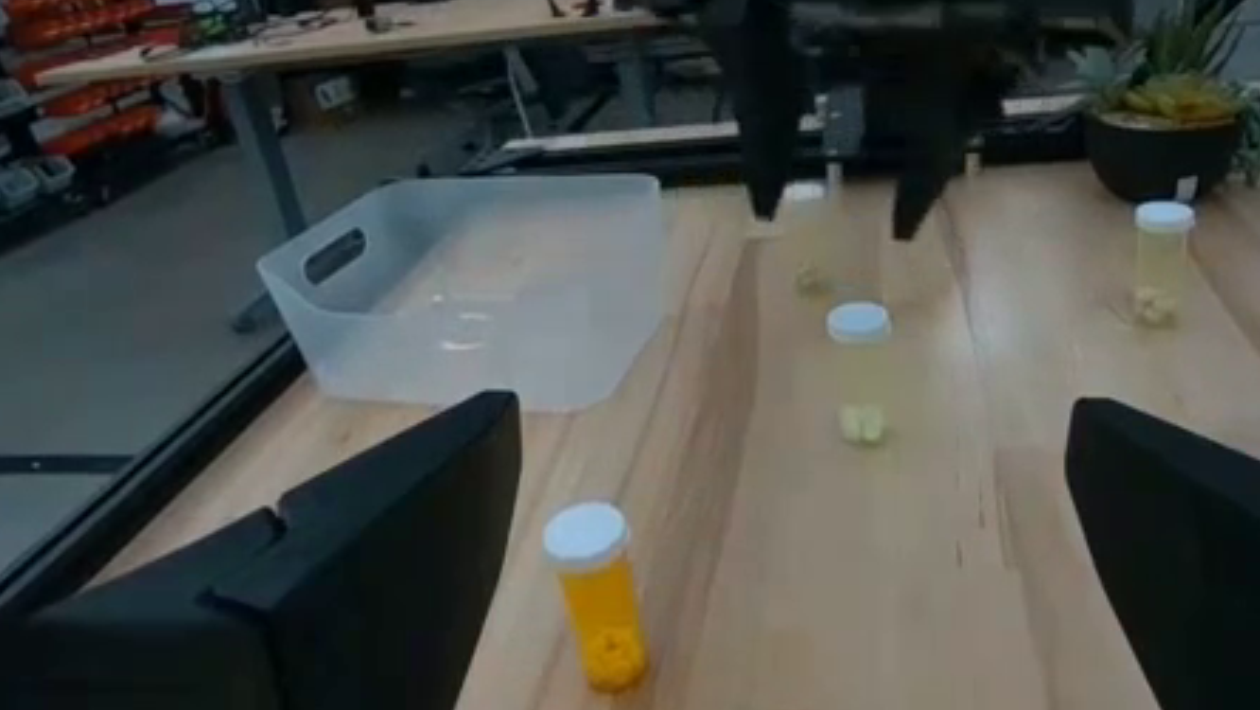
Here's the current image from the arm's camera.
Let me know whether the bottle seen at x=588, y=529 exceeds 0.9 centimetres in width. Yes.
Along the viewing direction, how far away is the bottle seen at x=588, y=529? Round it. 29 centimetres.
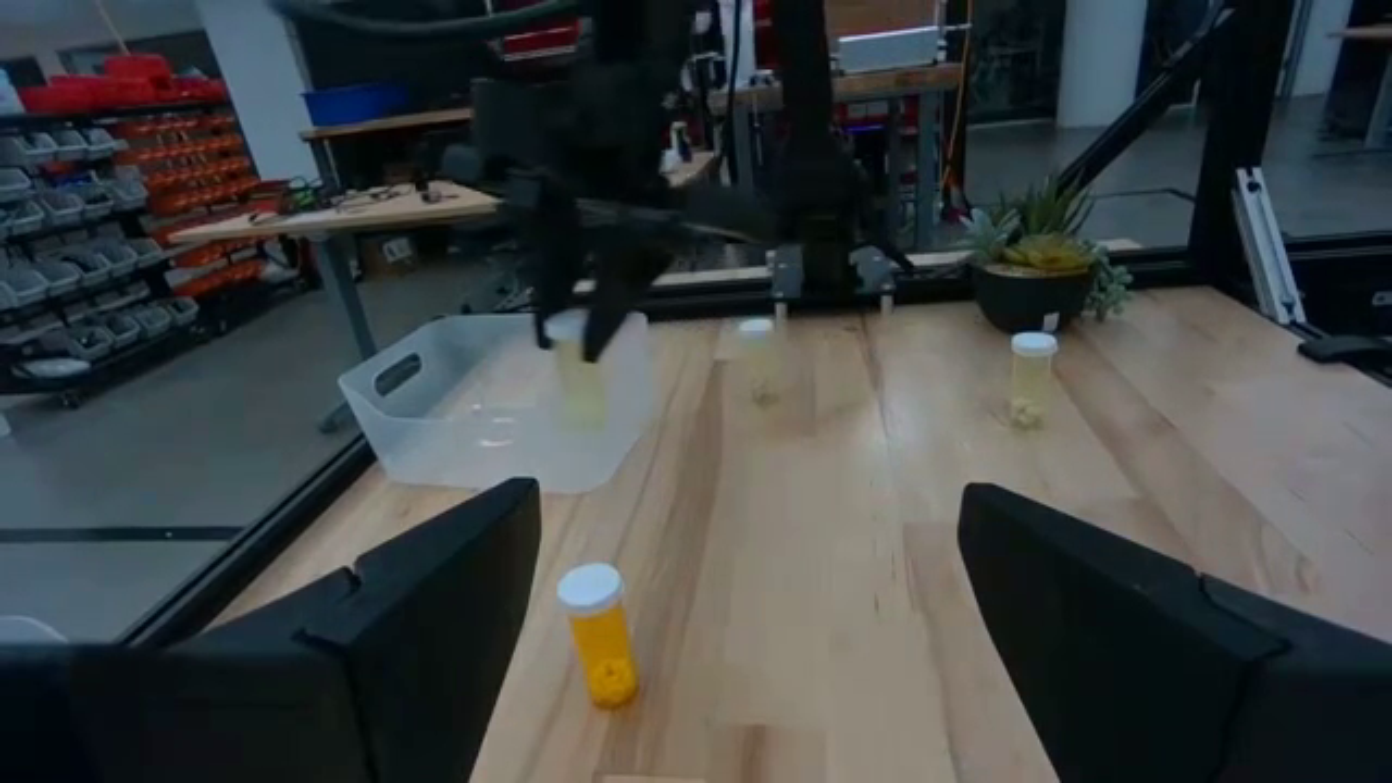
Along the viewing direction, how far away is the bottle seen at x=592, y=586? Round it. 29 centimetres.
